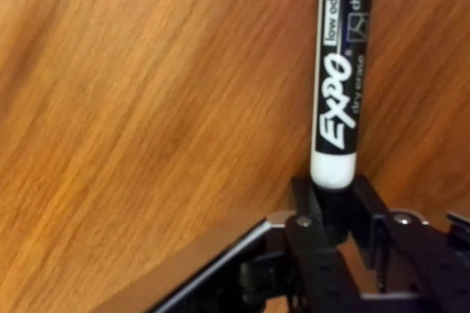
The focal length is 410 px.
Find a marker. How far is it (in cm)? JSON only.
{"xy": [333, 95], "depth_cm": 14.3}
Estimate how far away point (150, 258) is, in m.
0.19
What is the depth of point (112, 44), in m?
0.16
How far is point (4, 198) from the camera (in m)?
0.18
